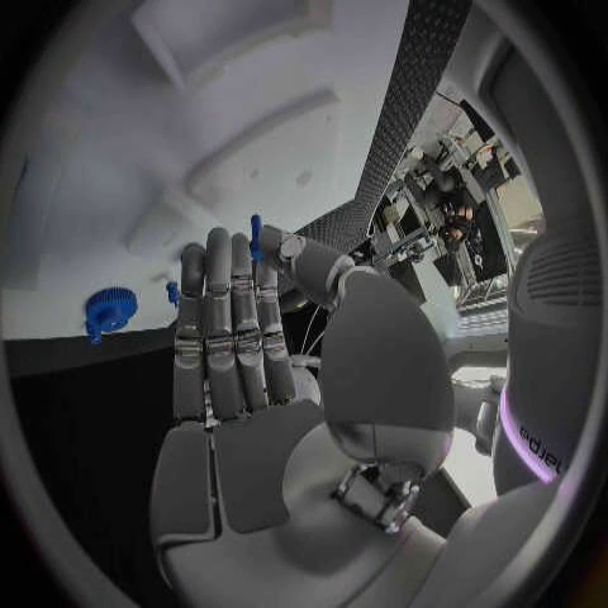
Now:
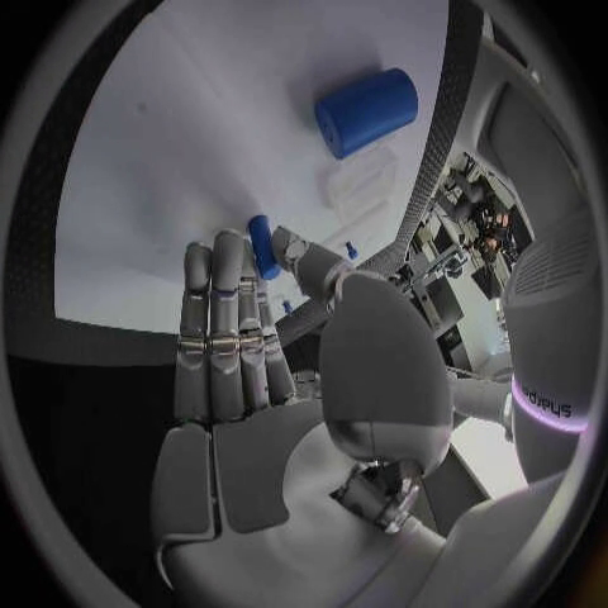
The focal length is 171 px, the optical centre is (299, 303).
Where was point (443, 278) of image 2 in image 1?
[407, 261]
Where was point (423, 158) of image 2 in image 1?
[405, 48]
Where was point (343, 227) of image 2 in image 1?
[235, 140]
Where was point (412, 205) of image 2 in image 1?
[381, 142]
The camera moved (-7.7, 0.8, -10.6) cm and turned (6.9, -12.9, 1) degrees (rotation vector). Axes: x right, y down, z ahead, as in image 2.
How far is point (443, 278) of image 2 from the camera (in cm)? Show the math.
Match in image 1: (407, 261)
Lens distortion: too large to triangulate
Depth ≈ 109.6 cm
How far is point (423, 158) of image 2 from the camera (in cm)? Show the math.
Match in image 1: (405, 48)
Lens distortion: too large to triangulate
Depth ≈ 15.7 cm
